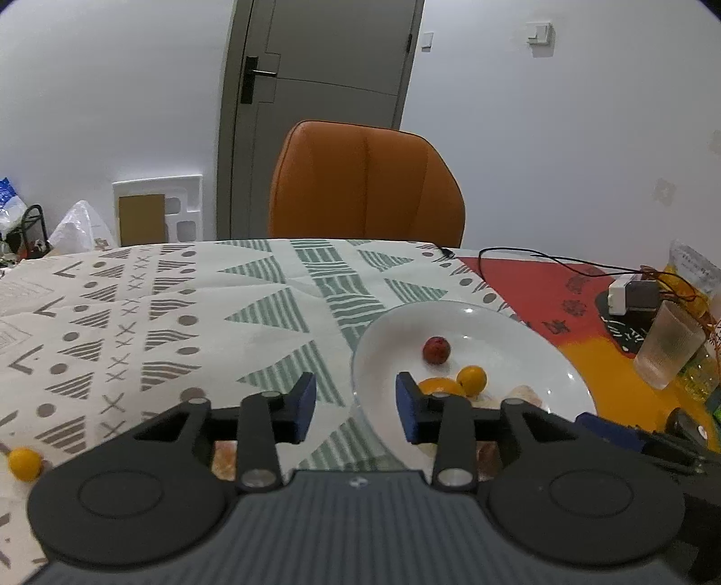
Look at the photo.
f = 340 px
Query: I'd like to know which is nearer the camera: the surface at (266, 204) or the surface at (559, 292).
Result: the surface at (559, 292)
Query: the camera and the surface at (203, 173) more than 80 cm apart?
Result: yes
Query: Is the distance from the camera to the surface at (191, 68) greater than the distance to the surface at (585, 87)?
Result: yes
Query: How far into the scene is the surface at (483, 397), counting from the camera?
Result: about 25.9 cm
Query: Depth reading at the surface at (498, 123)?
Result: about 96.4 cm
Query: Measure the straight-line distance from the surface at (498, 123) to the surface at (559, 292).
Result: about 77.1 cm
